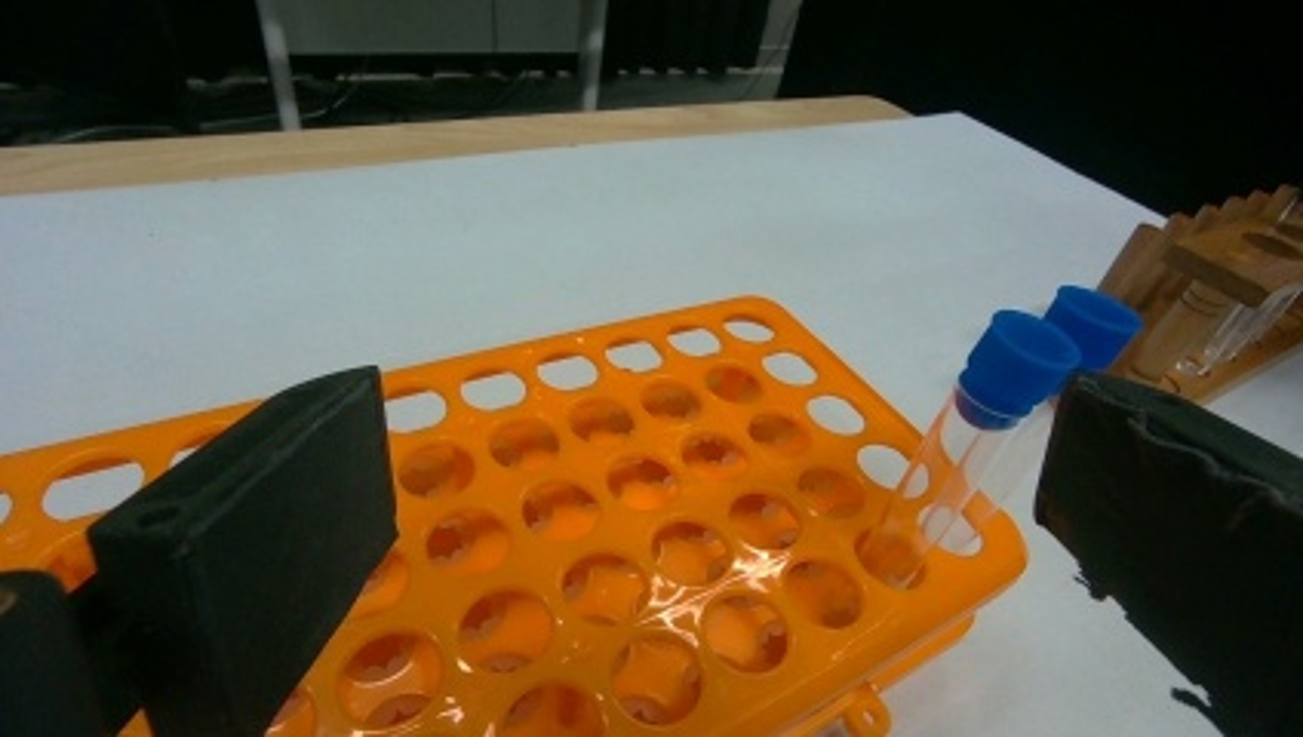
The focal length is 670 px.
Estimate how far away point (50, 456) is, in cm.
14.8
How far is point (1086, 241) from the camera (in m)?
0.449
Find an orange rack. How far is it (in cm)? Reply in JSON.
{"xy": [649, 465], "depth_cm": 17.8}
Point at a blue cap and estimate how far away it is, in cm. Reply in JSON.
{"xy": [1101, 323], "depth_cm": 13.0}
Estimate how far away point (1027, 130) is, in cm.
107.0
